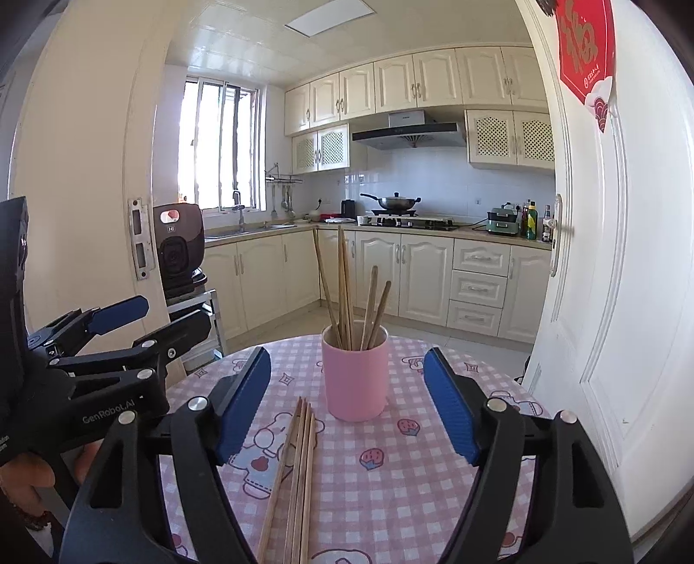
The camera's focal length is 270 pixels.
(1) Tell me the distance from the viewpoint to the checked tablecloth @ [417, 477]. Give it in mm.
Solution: ~211 millimeters
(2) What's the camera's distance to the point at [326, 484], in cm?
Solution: ~20.9 centimeters
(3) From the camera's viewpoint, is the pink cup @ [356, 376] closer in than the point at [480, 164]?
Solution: Yes
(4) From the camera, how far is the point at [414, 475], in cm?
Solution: ~21.4 centimeters
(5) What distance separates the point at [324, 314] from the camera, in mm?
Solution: ~2349 millimeters
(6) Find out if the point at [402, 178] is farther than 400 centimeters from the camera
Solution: No
